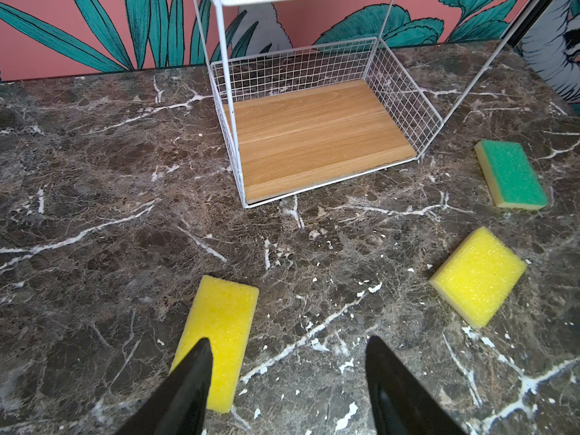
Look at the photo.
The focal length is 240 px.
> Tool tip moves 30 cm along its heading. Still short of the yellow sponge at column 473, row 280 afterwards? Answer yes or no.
No.
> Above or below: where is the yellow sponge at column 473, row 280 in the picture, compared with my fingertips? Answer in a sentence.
The yellow sponge at column 473, row 280 appears above the fingertips in the picture.
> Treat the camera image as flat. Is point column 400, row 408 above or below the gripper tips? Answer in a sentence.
In the camera image, point column 400, row 408 is below the gripper tips.
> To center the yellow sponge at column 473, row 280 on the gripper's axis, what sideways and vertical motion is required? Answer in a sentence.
It's 24.0 cm to the right and 12.5 cm down in the gripper's frame.
